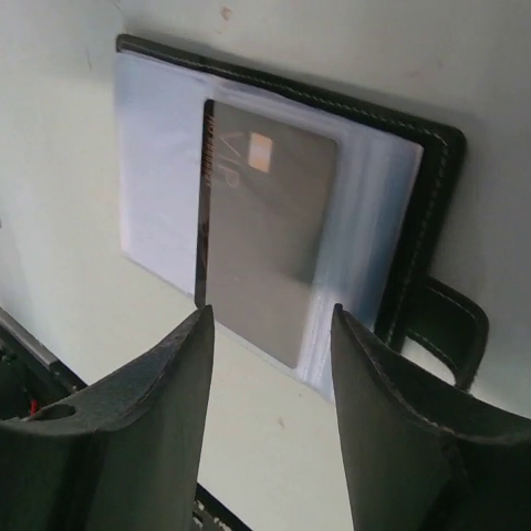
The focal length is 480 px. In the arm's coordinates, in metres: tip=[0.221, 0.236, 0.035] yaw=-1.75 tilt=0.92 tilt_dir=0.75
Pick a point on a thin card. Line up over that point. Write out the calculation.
Thin card: at (267, 159)
Where the gripper would land: (311, 300)
Offset right in the image ≈ -0.020 m
Offset up in the image ≈ 0.045 m
Image right, in the arm's axes = (cos(yaw), sin(yaw)) = (cos(-1.75), sin(-1.75)) = (-0.178, -0.984)
Image up, in the arm's axes = (-sin(yaw), cos(yaw)) = (0.984, -0.178)
Move = offset right * image right + offset up * image up = -0.020 * (-0.178, -0.984) + 0.045 * (0.984, -0.178) = (0.048, 0.012) m
Target = tip + move = (0.221, 0.236) + (0.048, 0.012) = (0.269, 0.248) m
Length of the move = sqrt(0.048^2 + 0.012^2) = 0.049 m
Already lined up (within 0.02 m)? 0.049 >= 0.02, so no
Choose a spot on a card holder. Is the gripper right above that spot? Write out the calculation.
Card holder: at (426, 312)
Where the gripper would land: (311, 300)
Offset right in the image ≈ 0.039 m
Offset up in the image ≈ 0.009 m, ignoring height (the point only appears below the landing spot because of the viewpoint)
Image right, in the arm's axes = (cos(yaw), sin(yaw)) = (cos(-1.75), sin(-1.75)) = (-0.178, -0.984)
Image up, in the arm's axes = (-sin(yaw), cos(yaw)) = (0.984, -0.178)
Move = offset right * image right + offset up * image up = 0.039 * (-0.178, -0.984) + 0.009 * (0.984, -0.178) = (0.002, -0.040) m
Target = tip + move = (0.221, 0.236) + (0.002, -0.040) = (0.223, 0.196) m
Length of the move = sqrt(0.002^2 + (-0.040)^2) = 0.040 m
Lined up (within 0.02 m)? 0.040 >= 0.02, so no
